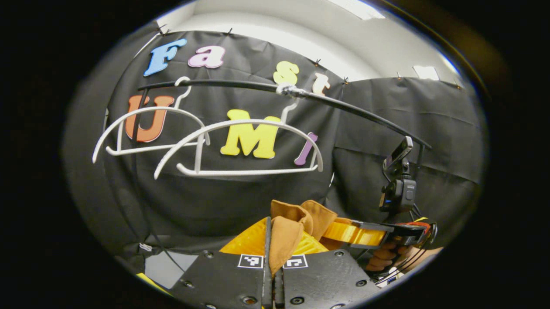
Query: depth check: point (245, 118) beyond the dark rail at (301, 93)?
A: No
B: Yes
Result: B
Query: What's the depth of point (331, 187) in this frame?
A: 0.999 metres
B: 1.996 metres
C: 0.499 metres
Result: A
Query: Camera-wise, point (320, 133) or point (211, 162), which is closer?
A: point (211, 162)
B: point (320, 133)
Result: A
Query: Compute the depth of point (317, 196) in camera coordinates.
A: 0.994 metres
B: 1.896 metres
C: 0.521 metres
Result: A
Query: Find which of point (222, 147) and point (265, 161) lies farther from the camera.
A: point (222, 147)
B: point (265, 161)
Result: B
